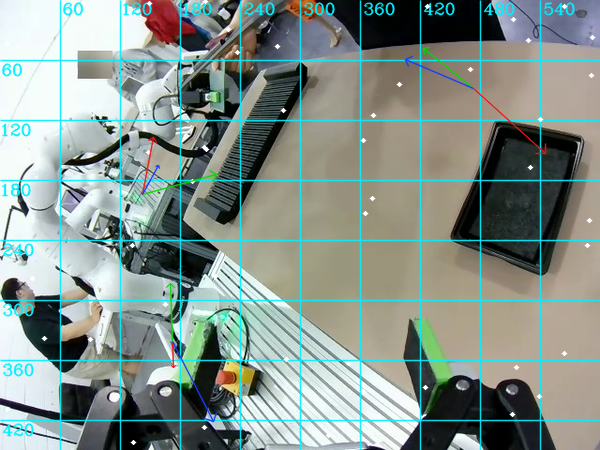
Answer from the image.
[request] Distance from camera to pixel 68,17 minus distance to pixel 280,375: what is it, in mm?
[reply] 2193 millimetres
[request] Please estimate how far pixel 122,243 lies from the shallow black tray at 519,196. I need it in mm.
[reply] 2240 millimetres
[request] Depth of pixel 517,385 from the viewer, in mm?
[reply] 85 millimetres
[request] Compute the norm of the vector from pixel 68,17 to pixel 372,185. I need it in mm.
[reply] 4722 millimetres
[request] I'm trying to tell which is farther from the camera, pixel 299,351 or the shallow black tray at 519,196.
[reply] Pixel 299,351
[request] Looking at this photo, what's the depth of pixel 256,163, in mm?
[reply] 848 millimetres
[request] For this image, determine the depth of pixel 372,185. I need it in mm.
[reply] 575 millimetres
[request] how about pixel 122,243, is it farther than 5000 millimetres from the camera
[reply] No
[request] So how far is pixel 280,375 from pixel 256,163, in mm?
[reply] 529 millimetres
